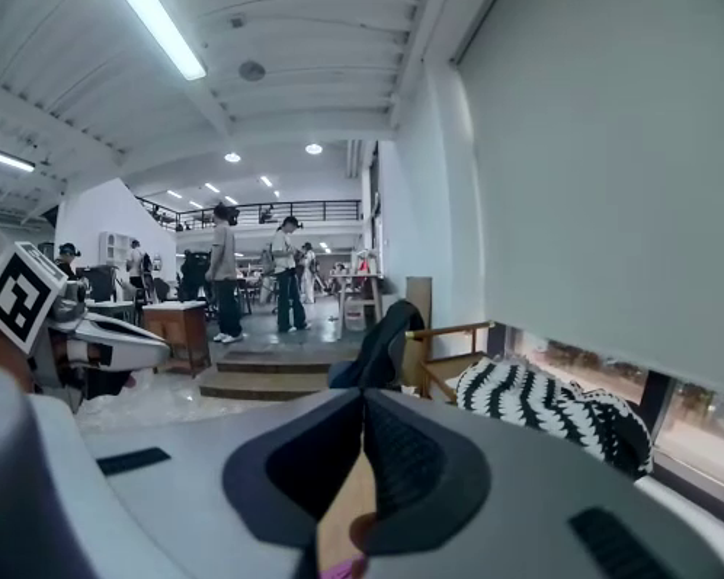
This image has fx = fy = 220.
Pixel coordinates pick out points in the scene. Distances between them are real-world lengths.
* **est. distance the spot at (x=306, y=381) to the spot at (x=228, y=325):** 56.7in.
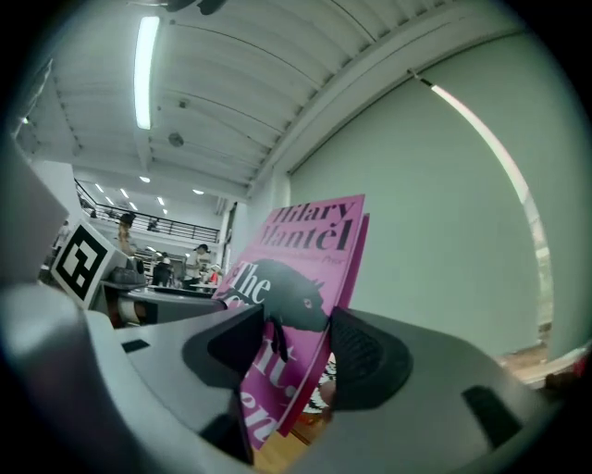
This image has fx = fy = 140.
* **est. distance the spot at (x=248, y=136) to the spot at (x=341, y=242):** 81.4in.
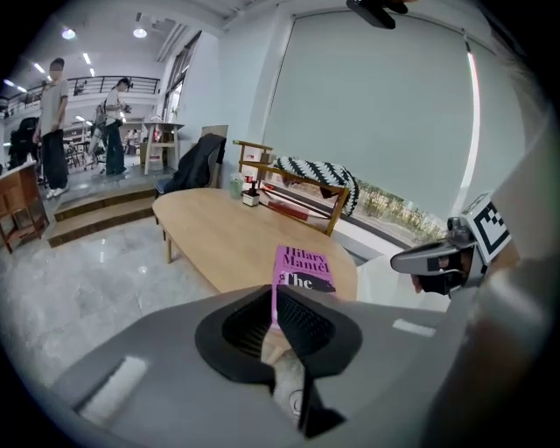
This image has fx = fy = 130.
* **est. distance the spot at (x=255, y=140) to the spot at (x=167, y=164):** 84.0in.
